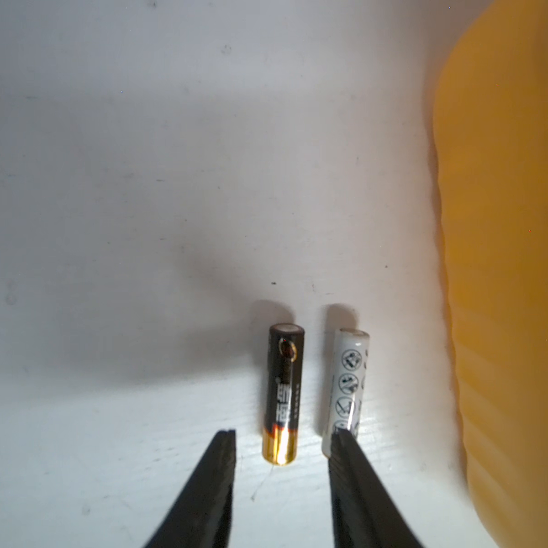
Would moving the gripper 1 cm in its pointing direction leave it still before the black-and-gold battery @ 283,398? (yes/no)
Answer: yes
